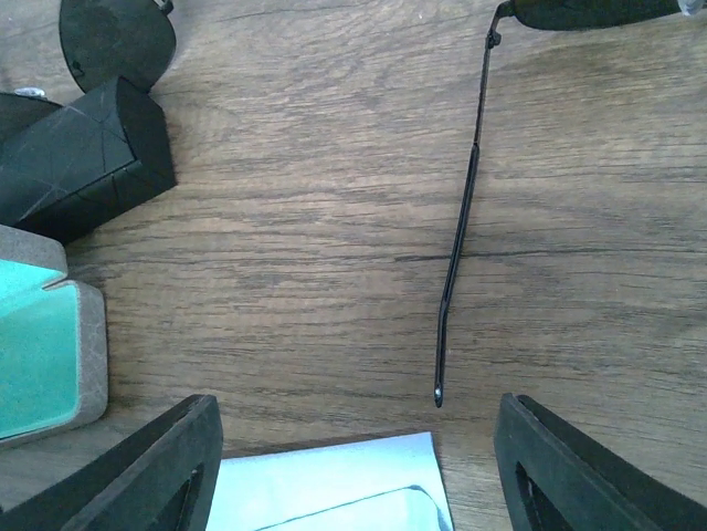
Question: Please identify which of the green case at (33,365) and pixel (494,258) is nearest the camera.
[a] the green case at (33,365)
[b] pixel (494,258)
Answer: [b] pixel (494,258)

Question: Please tell me the depth of the black oblong case at (77,155) as seen from the camera.
[a] 7.8 inches
[b] 1.5 inches
[c] 4.5 inches
[d] 2.6 inches
Answer: [a] 7.8 inches

Question: 6 inches: is pixel (569,449) farther than that from the camera?
[a] No
[b] Yes
Answer: [a] No

Question: Any idea how far the black oblong case at (77,155) is from the green case at (33,365)?
[a] 1.4 inches
[b] 4.4 inches
[c] 7.7 inches
[d] 2.5 inches
Answer: [b] 4.4 inches

Question: Give the depth of pixel (491,63) relative to the camera.
[a] 3.6 inches
[b] 7.2 inches
[c] 14.3 inches
[d] 28.5 inches
Answer: [b] 7.2 inches

Question: For this image, determine the depth of pixel (259,454).
[a] 6.8 inches
[b] 53.5 inches
[c] 13.5 inches
[d] 26.8 inches
Answer: [a] 6.8 inches

